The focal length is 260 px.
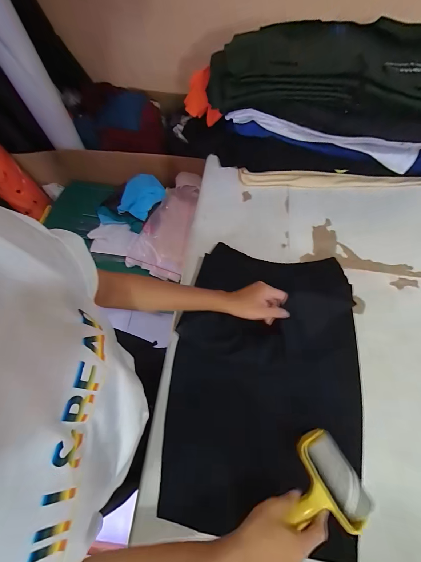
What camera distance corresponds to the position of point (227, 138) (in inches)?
26.39

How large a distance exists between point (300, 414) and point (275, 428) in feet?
0.191

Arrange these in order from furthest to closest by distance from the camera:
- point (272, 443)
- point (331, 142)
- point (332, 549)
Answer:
1. point (331, 142)
2. point (272, 443)
3. point (332, 549)

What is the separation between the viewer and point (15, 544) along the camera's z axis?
6.65 inches

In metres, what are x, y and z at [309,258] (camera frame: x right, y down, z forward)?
(0.216, -0.048, 0.565)

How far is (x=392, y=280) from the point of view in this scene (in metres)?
0.555

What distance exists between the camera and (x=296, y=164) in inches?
26.47

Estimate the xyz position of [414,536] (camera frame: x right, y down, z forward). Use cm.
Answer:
(29.0, 36.3, 36.8)

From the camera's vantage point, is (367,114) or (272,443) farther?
(367,114)

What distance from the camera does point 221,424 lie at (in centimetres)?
55.1

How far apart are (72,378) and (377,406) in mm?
506

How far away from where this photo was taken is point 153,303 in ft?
1.398

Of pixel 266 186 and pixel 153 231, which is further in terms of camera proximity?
pixel 153 231

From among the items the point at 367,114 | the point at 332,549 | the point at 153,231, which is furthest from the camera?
the point at 153,231

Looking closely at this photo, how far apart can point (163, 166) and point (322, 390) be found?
1.006 metres

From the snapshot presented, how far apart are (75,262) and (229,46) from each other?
0.770 metres

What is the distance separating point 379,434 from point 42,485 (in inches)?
19.70

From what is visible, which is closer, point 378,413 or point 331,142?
point 378,413

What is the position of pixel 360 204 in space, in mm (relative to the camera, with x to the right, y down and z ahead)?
(389, -200, 672)

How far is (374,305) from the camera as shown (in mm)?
538

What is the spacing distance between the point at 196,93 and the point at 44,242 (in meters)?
0.605

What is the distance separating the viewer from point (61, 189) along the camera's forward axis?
3.920 ft

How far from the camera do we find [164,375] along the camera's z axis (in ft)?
1.537
